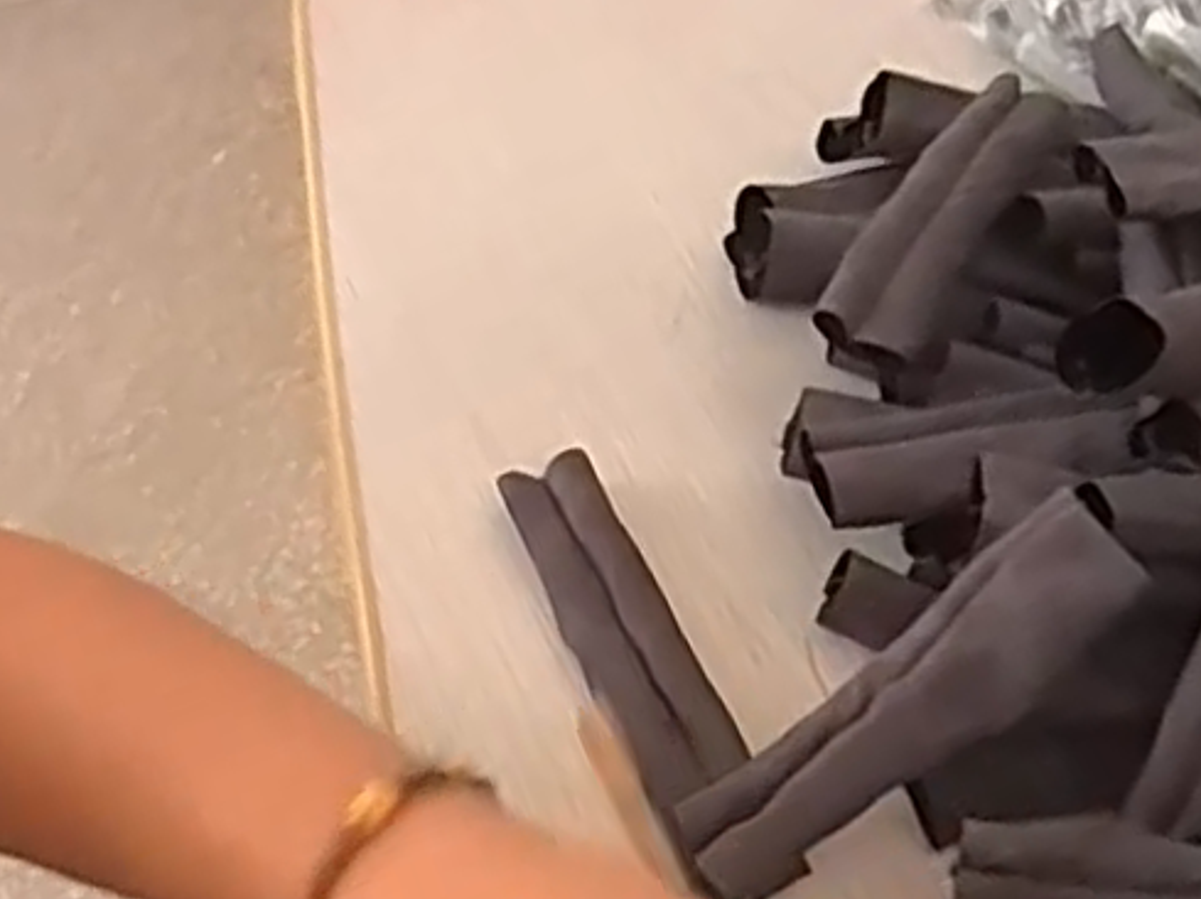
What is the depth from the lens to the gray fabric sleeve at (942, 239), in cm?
51.9
